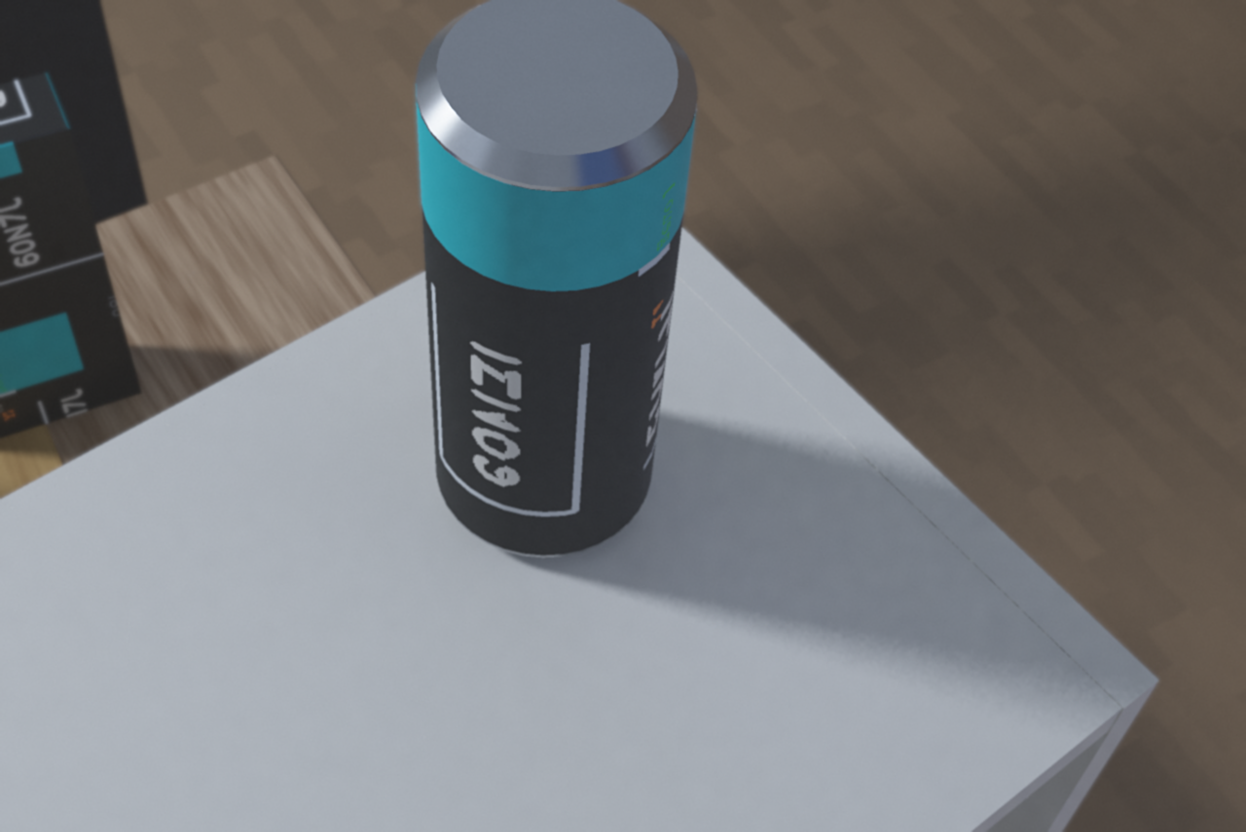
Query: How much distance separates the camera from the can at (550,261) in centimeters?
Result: 33.1 cm
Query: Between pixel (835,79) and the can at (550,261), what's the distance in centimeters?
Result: 170.3 cm
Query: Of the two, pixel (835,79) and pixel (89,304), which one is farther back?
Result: pixel (835,79)
